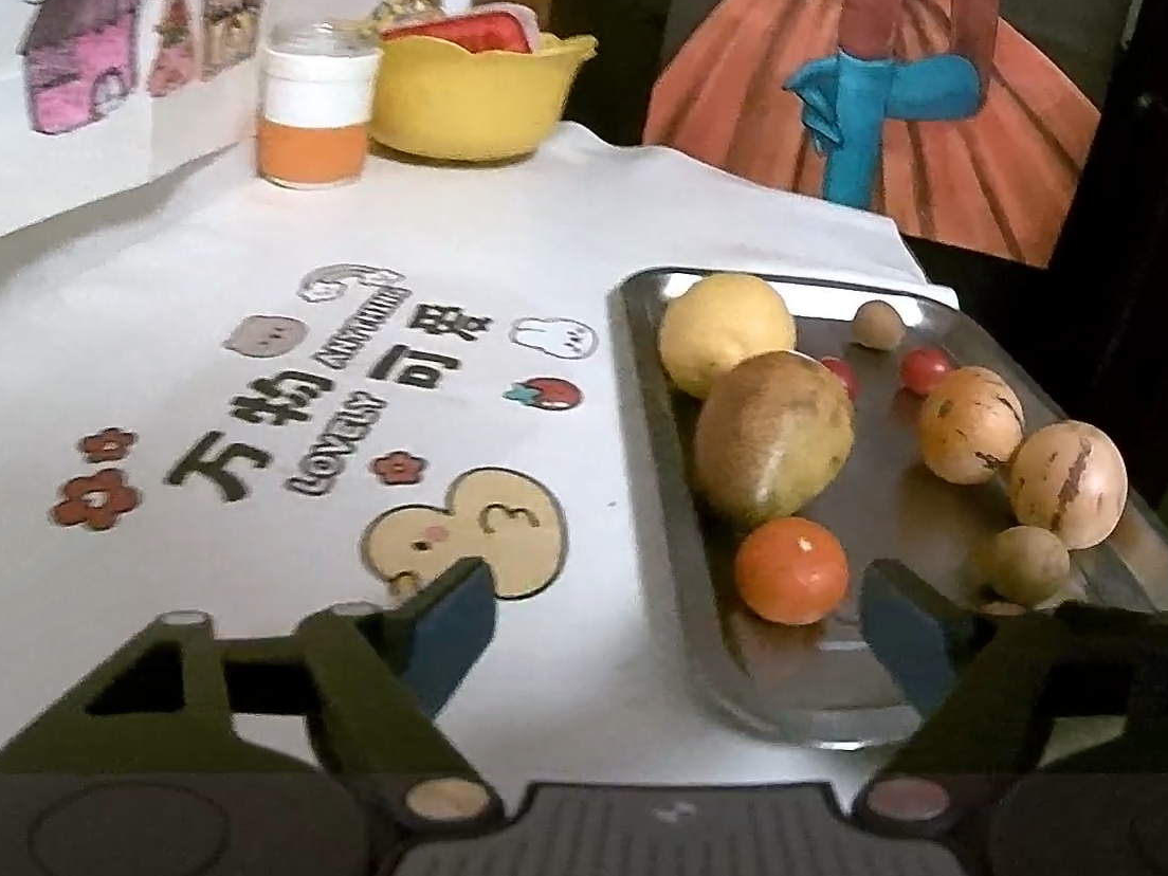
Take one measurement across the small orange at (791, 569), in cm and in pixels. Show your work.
Real size ≈ 3.2 cm
Endpoints: (791, 517), (791, 626)
Size in the image = 626 - 517 = 109 px
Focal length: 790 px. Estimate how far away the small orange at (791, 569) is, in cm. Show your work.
Distance = focal length · real size / size in the image = 790 · 3.2 / 109 = 23.2 cm
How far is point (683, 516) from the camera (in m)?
0.243
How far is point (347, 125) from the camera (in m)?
0.469
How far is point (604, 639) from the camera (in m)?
0.206
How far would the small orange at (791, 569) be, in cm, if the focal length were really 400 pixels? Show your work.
Distance = focal length · real size / size in the image = 400 · 3.2 / 109 = 11.7 cm
